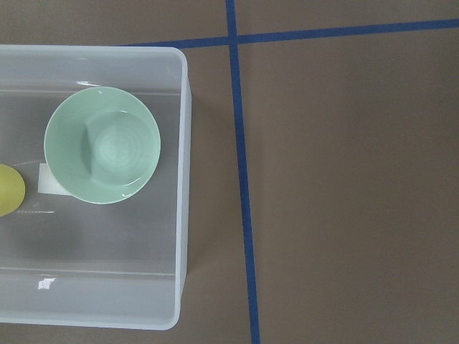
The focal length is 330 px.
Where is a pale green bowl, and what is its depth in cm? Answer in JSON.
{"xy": [102, 140], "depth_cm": 38.1}
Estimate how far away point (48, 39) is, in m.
0.384
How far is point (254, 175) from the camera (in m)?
0.379
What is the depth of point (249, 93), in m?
0.379
